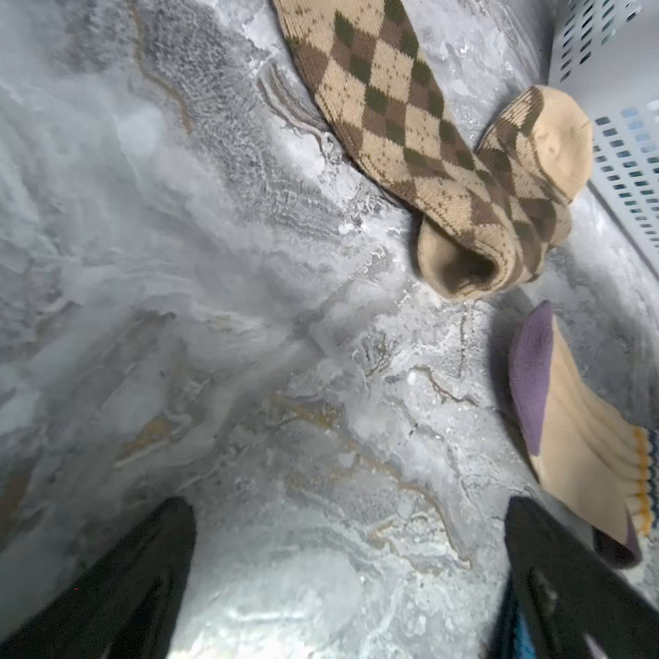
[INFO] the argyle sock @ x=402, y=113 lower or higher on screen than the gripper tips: higher
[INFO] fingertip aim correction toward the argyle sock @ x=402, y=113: right 22 mm and up 88 mm
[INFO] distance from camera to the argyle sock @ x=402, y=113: 164 mm
